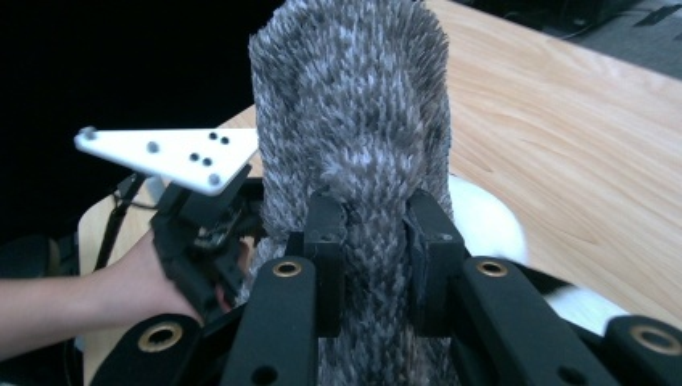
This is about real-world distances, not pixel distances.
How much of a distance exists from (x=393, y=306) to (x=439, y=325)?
0.036ft

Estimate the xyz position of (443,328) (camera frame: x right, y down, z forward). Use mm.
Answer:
(23, 30, 77)

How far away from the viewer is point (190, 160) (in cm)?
17.4

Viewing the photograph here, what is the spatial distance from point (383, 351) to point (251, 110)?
1.482 ft

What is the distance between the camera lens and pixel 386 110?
0.090 meters

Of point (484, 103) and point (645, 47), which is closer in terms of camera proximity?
point (484, 103)

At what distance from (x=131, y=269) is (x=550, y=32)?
5.319 ft

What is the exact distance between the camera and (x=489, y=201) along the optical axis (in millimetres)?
203

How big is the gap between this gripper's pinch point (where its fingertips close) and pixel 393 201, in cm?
2.6

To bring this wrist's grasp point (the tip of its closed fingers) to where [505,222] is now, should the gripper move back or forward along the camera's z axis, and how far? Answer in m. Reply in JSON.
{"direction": "forward", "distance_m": 0.082}

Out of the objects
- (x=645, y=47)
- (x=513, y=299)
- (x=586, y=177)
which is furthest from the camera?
(x=645, y=47)

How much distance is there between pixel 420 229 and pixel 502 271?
0.019 m

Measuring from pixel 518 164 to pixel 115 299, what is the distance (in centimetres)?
33.7

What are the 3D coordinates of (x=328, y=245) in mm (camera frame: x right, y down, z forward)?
(-2, 11, 74)

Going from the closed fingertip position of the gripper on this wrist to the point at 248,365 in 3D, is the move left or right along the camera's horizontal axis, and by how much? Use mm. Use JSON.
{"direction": "left", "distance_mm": 22}

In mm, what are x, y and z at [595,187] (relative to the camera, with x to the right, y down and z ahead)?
(208, -4, 282)

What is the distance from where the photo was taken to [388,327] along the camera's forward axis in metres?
0.082

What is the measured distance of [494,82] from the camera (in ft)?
1.260

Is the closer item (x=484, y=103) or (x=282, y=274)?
(x=282, y=274)

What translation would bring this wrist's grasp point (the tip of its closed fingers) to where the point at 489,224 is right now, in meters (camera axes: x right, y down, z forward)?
(0.072, 0.011, 0.076)

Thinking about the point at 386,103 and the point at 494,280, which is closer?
the point at 494,280

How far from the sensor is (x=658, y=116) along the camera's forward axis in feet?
0.994

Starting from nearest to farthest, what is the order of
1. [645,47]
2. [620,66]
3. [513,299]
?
[513,299]
[620,66]
[645,47]

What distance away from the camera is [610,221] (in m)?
0.263

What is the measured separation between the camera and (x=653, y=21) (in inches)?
48.65

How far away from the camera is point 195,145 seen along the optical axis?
0.595 feet
